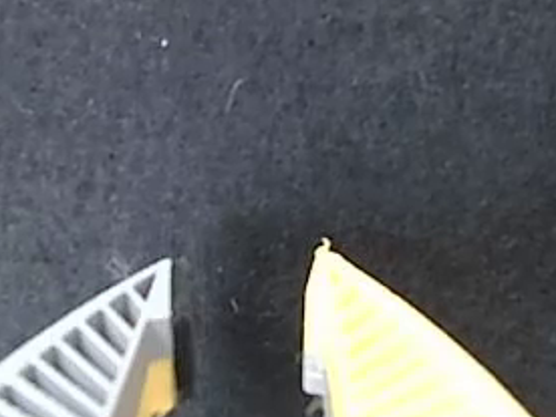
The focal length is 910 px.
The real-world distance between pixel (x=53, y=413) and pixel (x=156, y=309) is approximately 2.2 cm.
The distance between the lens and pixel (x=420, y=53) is 13.1 cm.
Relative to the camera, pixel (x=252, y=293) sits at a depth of 13.6 cm.
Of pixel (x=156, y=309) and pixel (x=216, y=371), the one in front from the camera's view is pixel (x=156, y=309).
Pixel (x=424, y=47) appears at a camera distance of 13.1 cm.
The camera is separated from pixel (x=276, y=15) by 13.3 cm.
